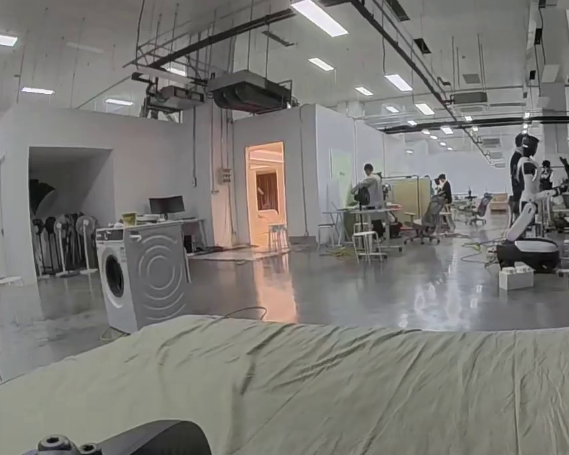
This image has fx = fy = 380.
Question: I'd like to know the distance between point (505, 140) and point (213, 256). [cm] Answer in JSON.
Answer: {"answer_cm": 607.6}

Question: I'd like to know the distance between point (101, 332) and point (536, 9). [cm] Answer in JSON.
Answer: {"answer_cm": 775.9}

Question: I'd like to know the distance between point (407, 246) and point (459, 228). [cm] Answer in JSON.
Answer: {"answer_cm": 111.4}

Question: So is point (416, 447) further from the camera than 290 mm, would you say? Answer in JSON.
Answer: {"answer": true}

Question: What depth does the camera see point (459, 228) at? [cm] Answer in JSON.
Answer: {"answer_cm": 630.1}

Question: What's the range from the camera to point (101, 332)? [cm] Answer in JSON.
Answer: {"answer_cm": 307.1}

